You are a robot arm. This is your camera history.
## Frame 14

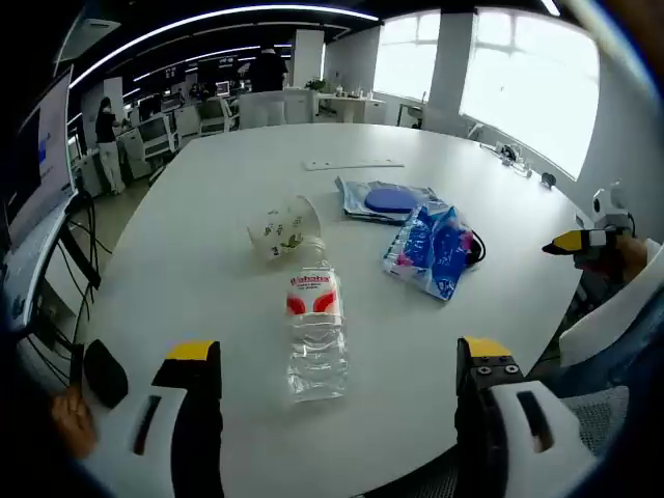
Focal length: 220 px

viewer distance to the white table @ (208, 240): 30.3 cm
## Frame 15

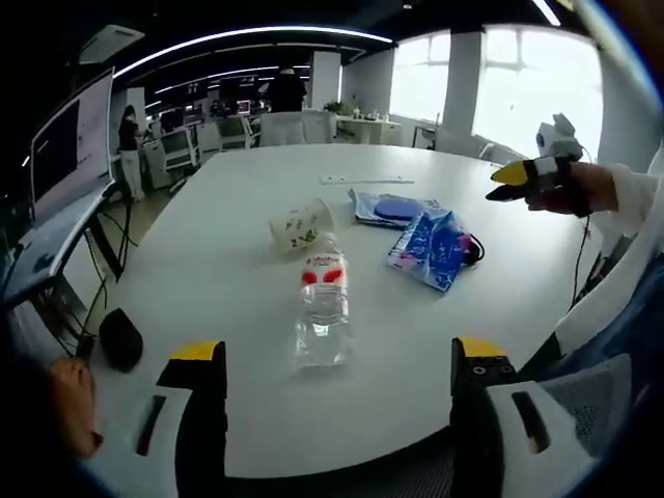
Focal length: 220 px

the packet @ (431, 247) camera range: 28.6 cm
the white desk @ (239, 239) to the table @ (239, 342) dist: 20.4 cm
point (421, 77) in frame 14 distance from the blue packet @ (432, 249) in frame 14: 367.9 cm
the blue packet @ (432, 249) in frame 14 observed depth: 25.9 cm
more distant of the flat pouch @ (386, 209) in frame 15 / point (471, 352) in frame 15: the flat pouch @ (386, 209) in frame 15
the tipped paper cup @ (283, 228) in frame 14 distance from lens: 25.4 cm
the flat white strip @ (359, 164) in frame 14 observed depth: 56.2 cm
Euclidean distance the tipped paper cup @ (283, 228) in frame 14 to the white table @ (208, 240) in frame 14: 15.0 cm
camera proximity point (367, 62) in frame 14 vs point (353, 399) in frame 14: point (353, 399) in frame 14
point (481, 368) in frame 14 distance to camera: 6.8 cm
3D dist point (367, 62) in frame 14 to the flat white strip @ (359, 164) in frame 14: 472.6 cm
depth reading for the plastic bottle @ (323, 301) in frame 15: 20.3 cm
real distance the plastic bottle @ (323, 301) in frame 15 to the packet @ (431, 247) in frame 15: 17.3 cm
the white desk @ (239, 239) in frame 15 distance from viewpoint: 35.6 cm
